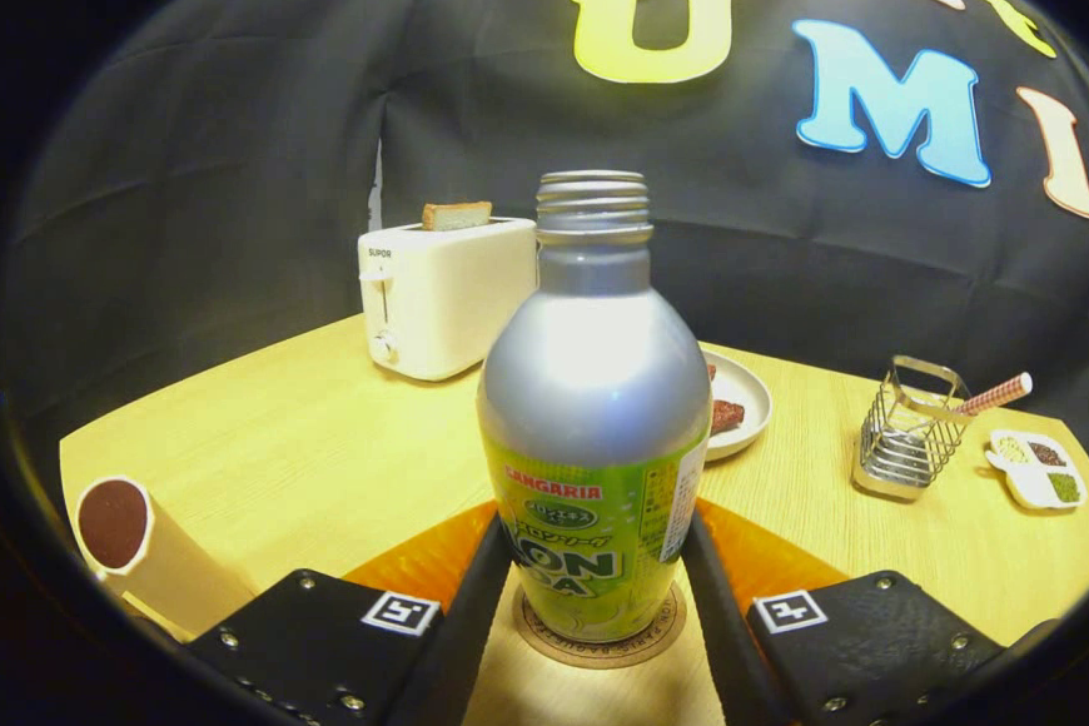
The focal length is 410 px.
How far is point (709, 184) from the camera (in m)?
0.553
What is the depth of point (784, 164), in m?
0.490
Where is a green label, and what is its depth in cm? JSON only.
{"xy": [595, 521], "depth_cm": 9.2}
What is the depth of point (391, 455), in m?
0.294
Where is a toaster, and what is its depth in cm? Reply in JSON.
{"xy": [444, 281], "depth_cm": 37.7}
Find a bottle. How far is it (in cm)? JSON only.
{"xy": [595, 374], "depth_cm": 8.4}
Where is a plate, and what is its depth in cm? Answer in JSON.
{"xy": [740, 387], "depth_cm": 38.4}
